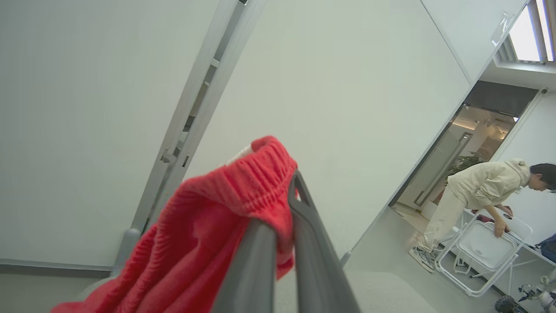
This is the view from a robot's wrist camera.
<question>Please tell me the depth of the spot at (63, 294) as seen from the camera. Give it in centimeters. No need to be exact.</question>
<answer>Approx. 57 cm</answer>
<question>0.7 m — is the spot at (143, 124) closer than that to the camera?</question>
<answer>Yes</answer>
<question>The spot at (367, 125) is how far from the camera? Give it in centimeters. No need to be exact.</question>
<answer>Approx. 76 cm</answer>
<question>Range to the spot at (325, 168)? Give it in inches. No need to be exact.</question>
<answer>Approx. 31 in</answer>
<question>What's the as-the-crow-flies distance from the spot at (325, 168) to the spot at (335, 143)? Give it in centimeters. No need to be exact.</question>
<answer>Approx. 10 cm</answer>
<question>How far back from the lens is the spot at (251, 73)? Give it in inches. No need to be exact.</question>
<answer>Approx. 22 in</answer>
